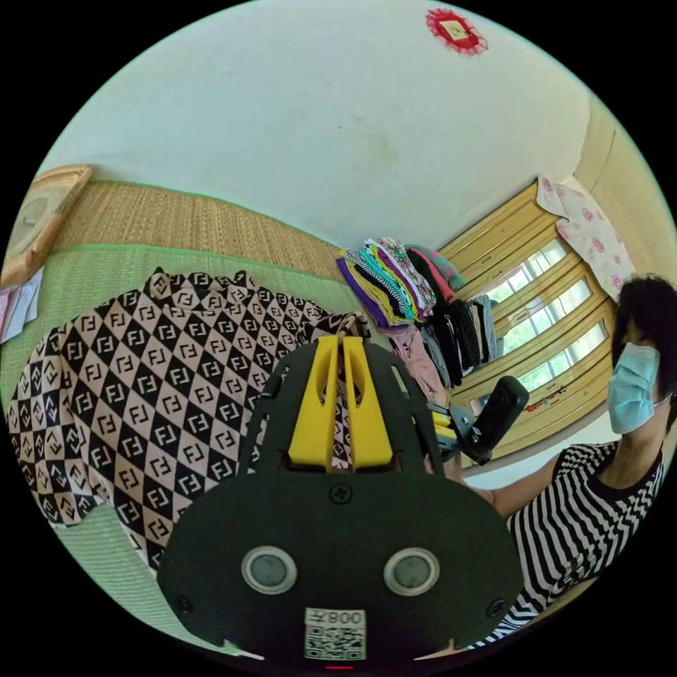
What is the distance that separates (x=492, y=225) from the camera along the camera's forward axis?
48.30 inches

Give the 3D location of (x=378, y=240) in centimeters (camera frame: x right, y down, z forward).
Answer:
(17.5, -47.4, 83.3)

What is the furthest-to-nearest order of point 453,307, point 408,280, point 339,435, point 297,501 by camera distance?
1. point 453,307
2. point 408,280
3. point 339,435
4. point 297,501

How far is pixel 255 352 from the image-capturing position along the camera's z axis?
375mm

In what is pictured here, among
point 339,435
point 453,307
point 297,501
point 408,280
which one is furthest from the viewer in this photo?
point 453,307

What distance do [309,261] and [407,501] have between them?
776 millimetres

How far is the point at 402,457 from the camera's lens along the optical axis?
0.061 metres

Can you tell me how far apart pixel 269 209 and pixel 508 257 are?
1746 millimetres

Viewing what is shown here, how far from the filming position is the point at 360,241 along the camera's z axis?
41.76 inches

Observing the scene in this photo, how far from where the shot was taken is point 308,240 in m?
0.804

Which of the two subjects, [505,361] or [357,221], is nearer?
[357,221]

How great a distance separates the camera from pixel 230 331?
350mm

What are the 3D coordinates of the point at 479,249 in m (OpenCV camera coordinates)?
(1.187, -0.808, 1.336)

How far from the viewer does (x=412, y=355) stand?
887 mm

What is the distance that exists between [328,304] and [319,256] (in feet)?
0.944

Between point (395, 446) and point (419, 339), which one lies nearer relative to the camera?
point (395, 446)

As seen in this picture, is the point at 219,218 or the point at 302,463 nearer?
the point at 302,463

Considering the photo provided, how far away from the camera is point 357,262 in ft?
2.720

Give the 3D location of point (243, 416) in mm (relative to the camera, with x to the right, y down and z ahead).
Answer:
(-161, 121, 297)

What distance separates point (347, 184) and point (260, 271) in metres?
0.556

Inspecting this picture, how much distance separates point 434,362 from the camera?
122.5cm

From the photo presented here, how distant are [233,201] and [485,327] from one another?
4.933 feet

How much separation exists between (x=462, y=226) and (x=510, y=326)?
0.936 meters
